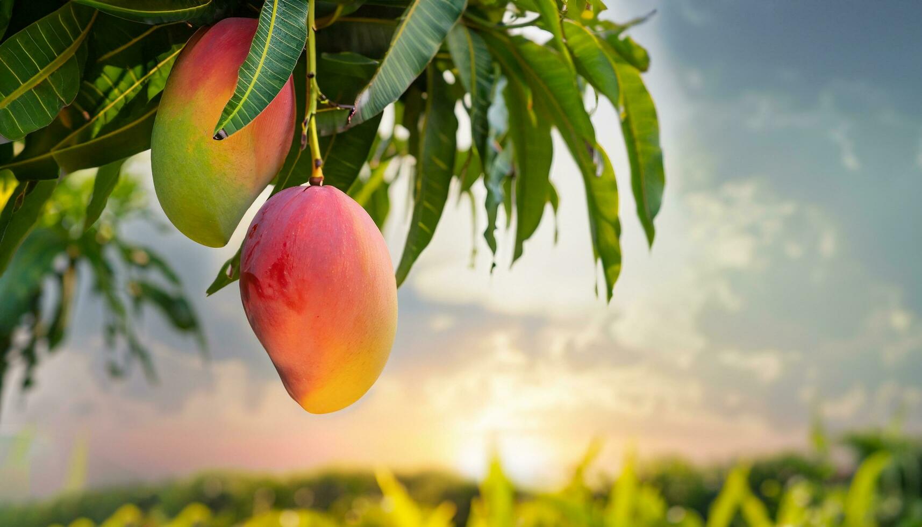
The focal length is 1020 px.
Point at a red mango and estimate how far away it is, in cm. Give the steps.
Position in the image: (191, 144)
Edge pixels: (206, 243), (226, 19)
Span in the image = √((226 - 206)² + (243 - 19)²) = 225 px
Physical span ≈ 10.6 cm
Depth = focal length · physical span / span in the image = 1020 · 10.6 / 225 = 48.1 cm
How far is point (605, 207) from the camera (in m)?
0.675
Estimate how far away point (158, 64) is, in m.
0.565
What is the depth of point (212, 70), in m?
0.478
